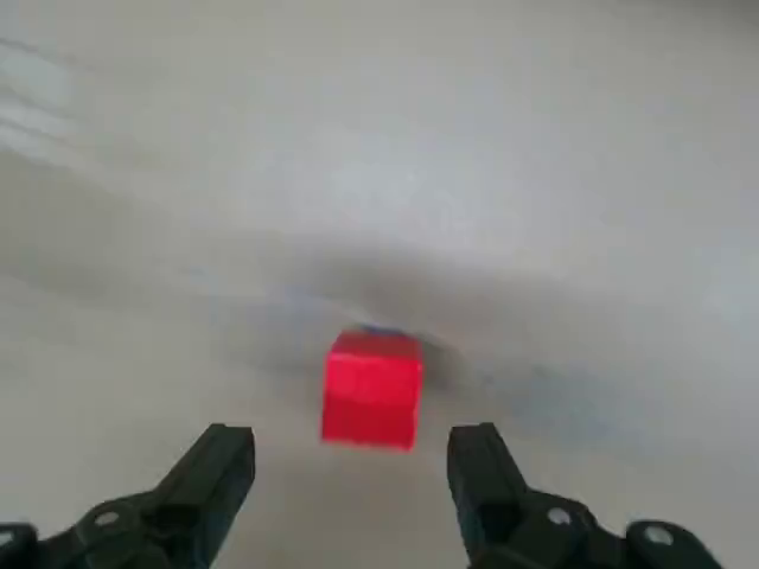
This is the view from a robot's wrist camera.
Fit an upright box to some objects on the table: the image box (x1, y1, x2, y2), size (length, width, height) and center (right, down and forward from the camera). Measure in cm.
red cube: [321, 330, 422, 450]; [4.8, 4.7, 10.5]; [-0.1, 5.4, 28.6] cm

